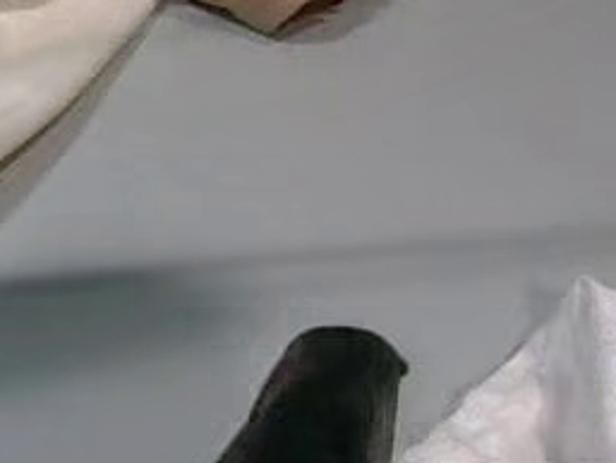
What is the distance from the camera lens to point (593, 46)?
0.38 metres

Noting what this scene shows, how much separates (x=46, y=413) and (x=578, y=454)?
4.63 inches

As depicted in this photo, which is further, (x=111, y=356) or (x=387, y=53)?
(x=387, y=53)

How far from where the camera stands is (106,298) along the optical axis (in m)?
0.25

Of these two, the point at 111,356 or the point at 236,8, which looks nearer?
the point at 111,356

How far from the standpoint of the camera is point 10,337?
237 millimetres

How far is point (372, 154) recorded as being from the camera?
12.20 inches

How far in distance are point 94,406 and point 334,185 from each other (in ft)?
0.34

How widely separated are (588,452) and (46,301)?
13.5 cm

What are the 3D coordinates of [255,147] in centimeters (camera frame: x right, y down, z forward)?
(-1.6, -2.6, 30.7)

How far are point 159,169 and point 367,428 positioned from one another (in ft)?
0.72

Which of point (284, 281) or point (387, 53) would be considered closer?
point (284, 281)

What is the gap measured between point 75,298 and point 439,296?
0.302ft

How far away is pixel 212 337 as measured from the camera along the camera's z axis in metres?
0.24

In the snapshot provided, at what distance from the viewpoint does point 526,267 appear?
0.27m

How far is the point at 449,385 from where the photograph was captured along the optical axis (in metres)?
0.23

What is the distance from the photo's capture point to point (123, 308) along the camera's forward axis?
0.25 meters

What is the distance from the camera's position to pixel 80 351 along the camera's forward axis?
23.4 cm

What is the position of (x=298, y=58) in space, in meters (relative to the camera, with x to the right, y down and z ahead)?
(-0.003, -0.062, 0.356)

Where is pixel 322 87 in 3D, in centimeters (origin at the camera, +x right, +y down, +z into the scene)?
(0.5, -4.9, 34.0)

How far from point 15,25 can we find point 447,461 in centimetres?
21.4
